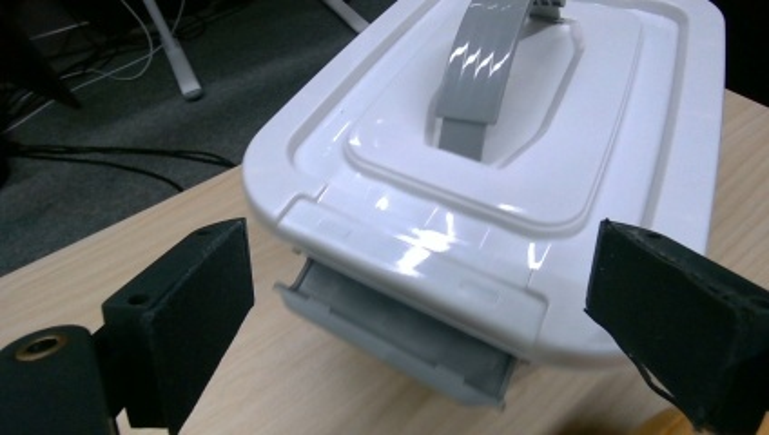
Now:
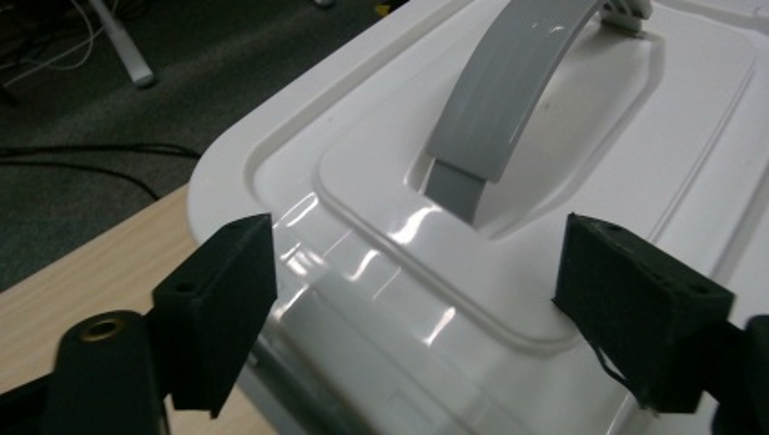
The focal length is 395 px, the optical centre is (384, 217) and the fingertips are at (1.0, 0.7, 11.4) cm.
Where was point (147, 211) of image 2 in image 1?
[181, 196]
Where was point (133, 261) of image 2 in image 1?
[170, 234]
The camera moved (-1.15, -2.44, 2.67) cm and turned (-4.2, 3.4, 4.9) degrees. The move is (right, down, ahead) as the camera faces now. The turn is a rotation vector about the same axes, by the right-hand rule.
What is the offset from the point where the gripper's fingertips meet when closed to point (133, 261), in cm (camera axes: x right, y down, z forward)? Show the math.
Same point in image 1: (170, 234)
Lens distortion: small
Corrected for the turn = (170, 234) rotated by (4.2, -3.4, -4.9) degrees = (140, 225)
Disparity in y = 225 - 261 = -36 px
Pixels from centre = 225 - 217 = 8 px
Depth = (focal length × move down - pixels from centre × move ahead) / disparity = (395 × (-2.44) - 8 × 2.67) / (-36) = (-963.8 - 21.36) / (-36) = -985.16 / (-36) = 27.4 cm
Right of the camera ≈ -17.6 cm
Down from the camera ≈ 3.1 cm
Offset = (right, down, depth) - fingertips = (-17.6, 3.1, 27.4) - (1.0, 0.7, 11.4) = (-18.6, 2.4, 16.0) cm
Between the fingers? no
